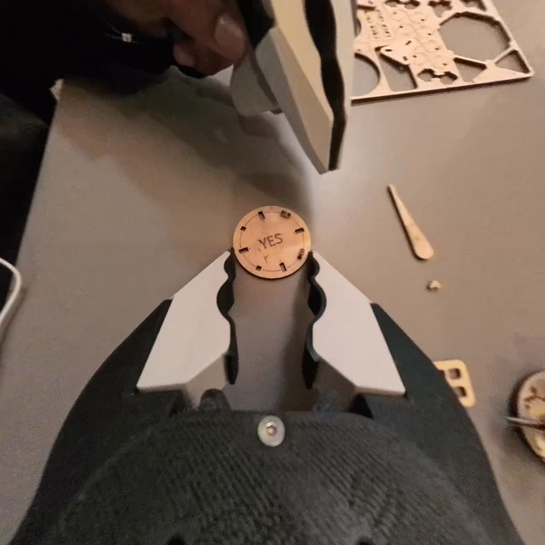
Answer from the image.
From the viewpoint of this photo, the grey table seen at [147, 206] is 7 inches away.
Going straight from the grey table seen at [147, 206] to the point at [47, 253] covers 3 inches.
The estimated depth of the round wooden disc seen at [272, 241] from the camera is 6 inches.
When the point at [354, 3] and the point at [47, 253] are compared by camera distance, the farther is the point at [47, 253].
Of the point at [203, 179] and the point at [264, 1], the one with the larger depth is the point at [203, 179].
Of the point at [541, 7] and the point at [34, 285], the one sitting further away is the point at [541, 7].
